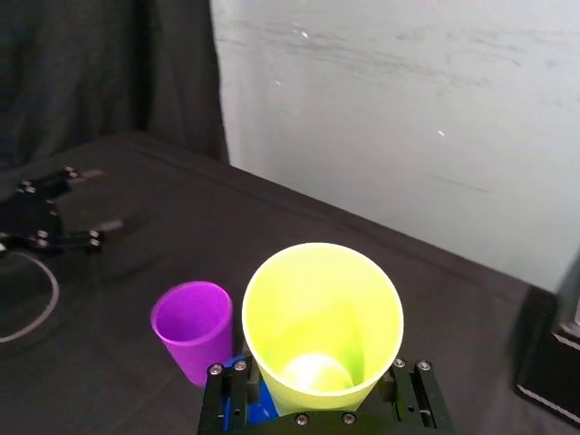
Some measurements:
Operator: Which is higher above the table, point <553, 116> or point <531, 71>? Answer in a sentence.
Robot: It's point <531, 71>.
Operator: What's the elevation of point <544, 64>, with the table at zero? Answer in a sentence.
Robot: It's 179 mm up.
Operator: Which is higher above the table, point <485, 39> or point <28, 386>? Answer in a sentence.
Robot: It's point <485, 39>.
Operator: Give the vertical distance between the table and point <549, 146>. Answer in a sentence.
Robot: It's 65 mm up.
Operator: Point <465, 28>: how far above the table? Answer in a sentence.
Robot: It's 217 mm up.
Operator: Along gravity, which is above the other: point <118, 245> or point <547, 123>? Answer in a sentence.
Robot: It's point <547, 123>.
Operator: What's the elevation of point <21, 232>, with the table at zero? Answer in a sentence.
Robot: It's 119 mm up.
